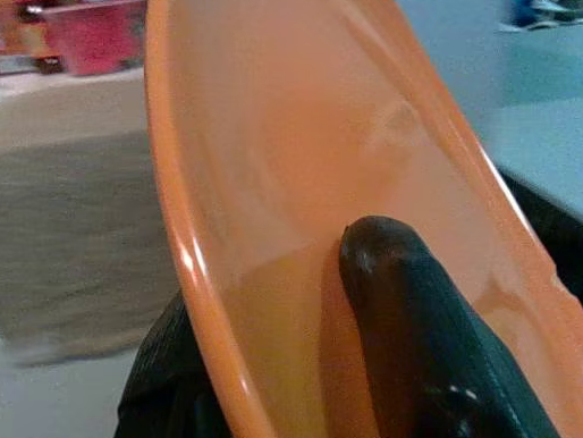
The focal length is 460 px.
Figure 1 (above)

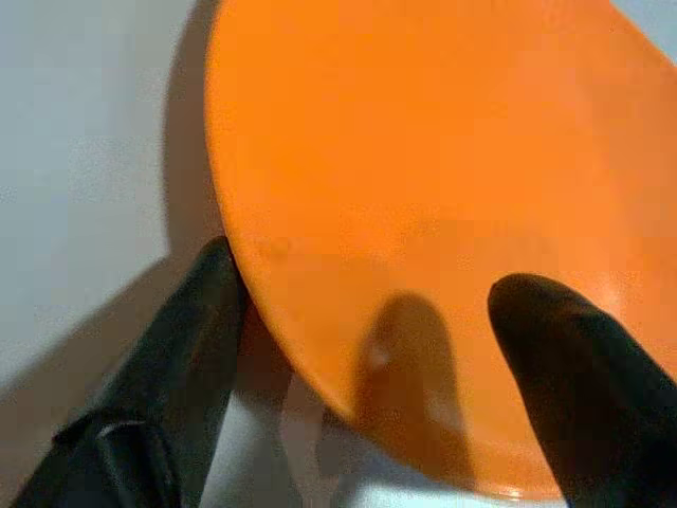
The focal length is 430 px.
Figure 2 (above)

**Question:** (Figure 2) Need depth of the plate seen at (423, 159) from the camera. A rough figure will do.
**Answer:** 125 mm.

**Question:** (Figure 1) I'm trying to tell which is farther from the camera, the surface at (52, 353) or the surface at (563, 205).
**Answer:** The surface at (52, 353).

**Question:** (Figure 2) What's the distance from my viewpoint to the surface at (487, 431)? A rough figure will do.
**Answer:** 98 mm.

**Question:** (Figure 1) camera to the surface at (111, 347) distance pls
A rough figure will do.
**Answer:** 381 mm.

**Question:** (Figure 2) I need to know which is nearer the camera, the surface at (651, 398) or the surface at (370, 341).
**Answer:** The surface at (651, 398).

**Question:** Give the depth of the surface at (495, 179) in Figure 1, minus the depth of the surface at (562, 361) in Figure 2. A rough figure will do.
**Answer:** 147 mm.

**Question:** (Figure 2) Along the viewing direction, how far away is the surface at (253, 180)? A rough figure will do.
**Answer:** 89 mm.

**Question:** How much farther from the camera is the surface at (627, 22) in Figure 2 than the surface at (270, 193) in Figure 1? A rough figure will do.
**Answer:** 93 mm.

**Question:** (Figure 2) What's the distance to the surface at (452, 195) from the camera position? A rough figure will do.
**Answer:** 126 mm.

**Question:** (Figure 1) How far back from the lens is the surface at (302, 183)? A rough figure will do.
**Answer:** 109 mm.

